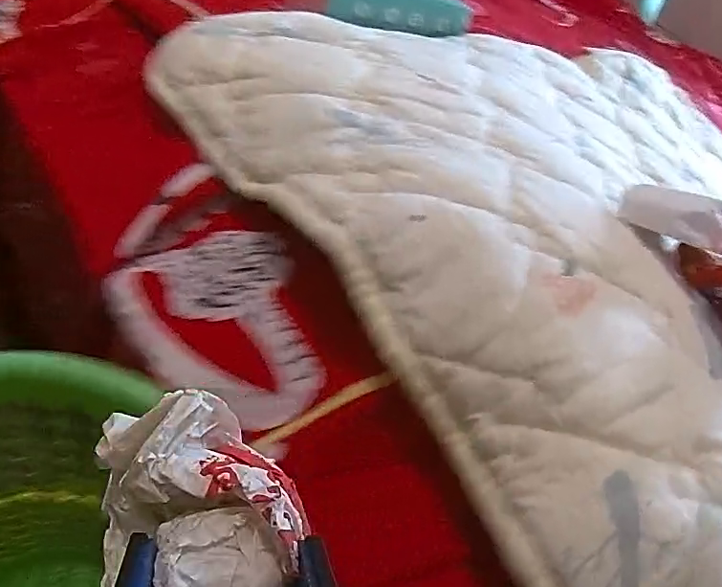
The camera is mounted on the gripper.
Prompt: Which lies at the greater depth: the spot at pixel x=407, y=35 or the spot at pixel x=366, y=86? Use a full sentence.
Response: Of the spot at pixel x=407, y=35 and the spot at pixel x=366, y=86, the more distant from the viewpoint is the spot at pixel x=407, y=35.

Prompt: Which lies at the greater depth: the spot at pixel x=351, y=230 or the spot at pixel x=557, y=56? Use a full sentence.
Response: Depth comparison of the spot at pixel x=351, y=230 and the spot at pixel x=557, y=56: the farther is the spot at pixel x=557, y=56.

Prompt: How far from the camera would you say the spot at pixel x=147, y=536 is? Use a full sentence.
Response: From the lens, the spot at pixel x=147, y=536 is about 10.2 cm away.

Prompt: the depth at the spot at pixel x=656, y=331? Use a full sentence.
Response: The distance between the lens and the spot at pixel x=656, y=331 is 23.9 cm.

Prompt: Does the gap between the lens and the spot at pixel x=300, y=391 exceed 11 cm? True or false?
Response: true

